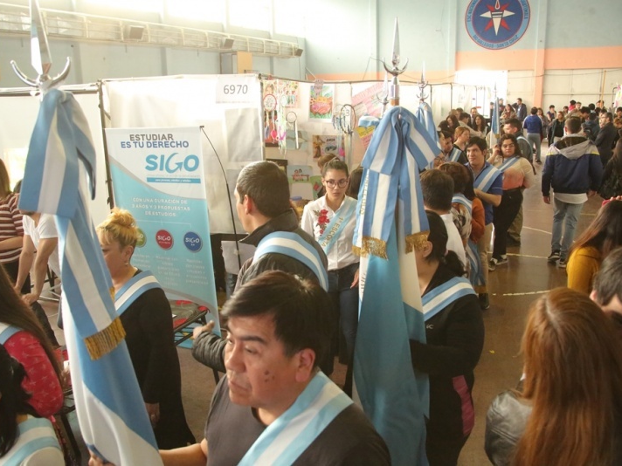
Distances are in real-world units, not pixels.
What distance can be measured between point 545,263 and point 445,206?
12.9 ft

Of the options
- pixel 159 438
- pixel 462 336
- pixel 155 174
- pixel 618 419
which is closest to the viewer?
pixel 618 419

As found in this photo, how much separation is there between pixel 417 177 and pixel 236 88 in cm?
261

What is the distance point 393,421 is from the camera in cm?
207

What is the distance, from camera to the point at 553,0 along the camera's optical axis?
17507 mm

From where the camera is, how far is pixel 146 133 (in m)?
3.91

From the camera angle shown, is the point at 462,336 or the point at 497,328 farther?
the point at 497,328

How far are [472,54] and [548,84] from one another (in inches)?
109

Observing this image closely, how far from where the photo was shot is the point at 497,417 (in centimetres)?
139

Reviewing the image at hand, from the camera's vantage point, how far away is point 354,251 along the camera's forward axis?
2.28 m

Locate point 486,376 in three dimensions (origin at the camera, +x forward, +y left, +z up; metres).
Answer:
(3.85, -1.27, -1.04)

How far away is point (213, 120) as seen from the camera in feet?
14.6

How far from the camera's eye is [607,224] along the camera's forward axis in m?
2.54

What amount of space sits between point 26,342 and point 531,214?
846cm

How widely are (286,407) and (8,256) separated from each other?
352 cm

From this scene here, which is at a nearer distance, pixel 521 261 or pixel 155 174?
pixel 155 174

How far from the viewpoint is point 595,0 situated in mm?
17027

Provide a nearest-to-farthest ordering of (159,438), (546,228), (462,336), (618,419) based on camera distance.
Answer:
(618,419)
(462,336)
(159,438)
(546,228)

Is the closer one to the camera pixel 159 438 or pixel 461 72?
pixel 159 438

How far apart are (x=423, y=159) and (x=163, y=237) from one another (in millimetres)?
2451

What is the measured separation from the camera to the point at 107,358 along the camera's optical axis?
1464mm

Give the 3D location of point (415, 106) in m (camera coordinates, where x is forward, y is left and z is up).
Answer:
(9.13, -1.79, 2.19)

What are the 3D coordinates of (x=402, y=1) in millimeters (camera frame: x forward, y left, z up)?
(19251, -3308, 8413)
